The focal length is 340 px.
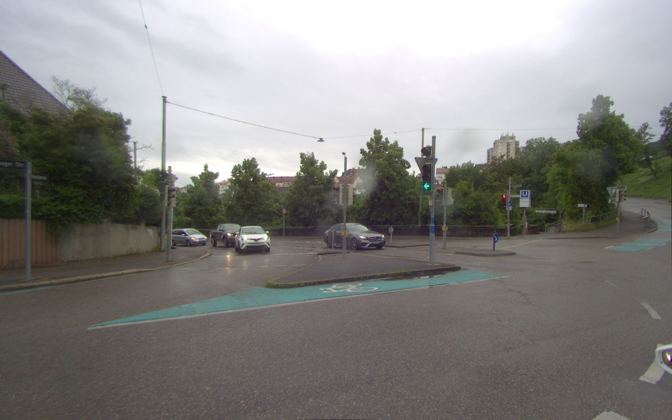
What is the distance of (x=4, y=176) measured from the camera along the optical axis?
694 inches

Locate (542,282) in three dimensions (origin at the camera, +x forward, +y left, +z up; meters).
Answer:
(8.27, -4.89, -1.60)

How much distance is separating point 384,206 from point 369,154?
5.30 metres

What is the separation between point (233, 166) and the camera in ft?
147

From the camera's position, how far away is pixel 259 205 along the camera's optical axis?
143 ft

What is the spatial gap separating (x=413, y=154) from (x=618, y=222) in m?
27.8

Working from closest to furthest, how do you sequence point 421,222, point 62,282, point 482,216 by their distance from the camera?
point 62,282 → point 482,216 → point 421,222

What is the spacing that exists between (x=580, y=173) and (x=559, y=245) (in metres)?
17.4

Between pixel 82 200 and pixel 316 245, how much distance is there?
474 inches

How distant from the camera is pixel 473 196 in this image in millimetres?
28662

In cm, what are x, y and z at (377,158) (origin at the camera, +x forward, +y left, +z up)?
(3168, -357, 477)

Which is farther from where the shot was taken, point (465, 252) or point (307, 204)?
point (307, 204)

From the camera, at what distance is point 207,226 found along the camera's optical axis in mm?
49099

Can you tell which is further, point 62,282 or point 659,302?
point 62,282

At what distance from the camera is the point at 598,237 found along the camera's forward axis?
2047 cm

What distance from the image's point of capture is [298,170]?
38.6 meters

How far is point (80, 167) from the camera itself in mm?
13061

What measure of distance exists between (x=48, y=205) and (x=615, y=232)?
3179 centimetres

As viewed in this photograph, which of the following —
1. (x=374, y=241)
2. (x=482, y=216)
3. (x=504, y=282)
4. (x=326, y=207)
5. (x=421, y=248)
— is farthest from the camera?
(x=326, y=207)

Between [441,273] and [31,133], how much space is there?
1398 cm

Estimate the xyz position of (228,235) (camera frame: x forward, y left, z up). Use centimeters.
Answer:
(2630, 845, -168)

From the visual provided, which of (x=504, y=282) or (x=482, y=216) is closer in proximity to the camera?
(x=504, y=282)

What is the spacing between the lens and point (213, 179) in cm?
5003
